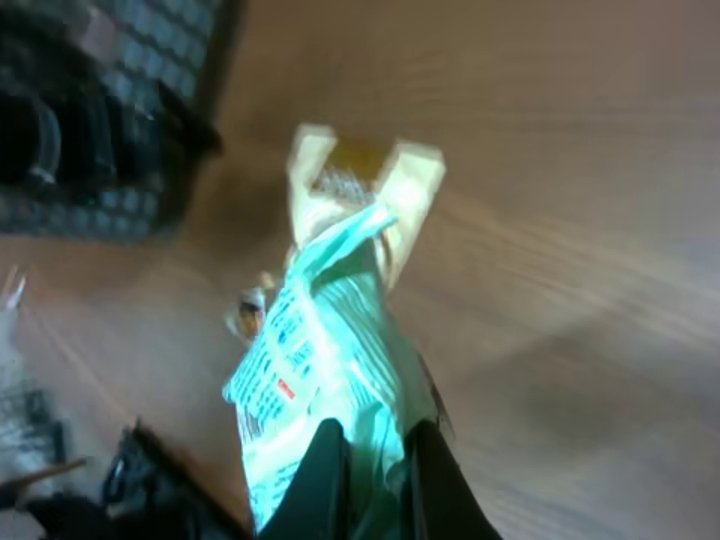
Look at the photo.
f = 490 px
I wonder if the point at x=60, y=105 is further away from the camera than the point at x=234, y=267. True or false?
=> False
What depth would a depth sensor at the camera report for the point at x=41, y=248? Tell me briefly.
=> Depth: 824 mm.
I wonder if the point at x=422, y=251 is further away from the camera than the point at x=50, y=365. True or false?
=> False
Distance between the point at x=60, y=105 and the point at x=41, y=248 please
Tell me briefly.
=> Close to 603 mm.
